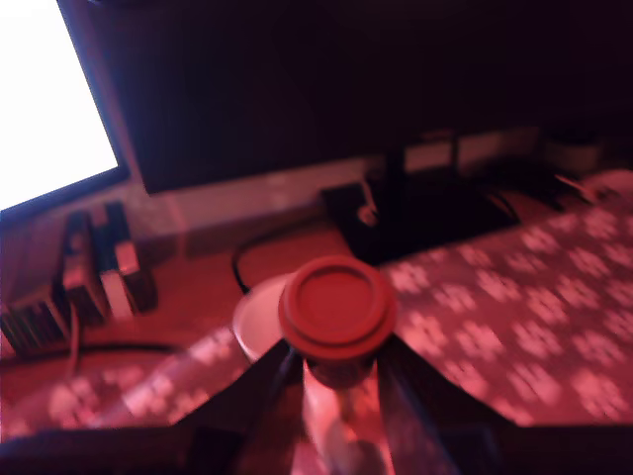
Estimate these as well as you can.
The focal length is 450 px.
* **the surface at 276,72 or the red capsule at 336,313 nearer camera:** red capsule at 336,313
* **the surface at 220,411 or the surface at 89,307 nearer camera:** surface at 220,411
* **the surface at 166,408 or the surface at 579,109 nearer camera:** surface at 166,408
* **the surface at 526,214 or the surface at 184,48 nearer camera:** surface at 184,48
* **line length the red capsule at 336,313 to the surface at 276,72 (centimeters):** 28.8
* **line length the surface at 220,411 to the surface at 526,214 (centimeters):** 48.8
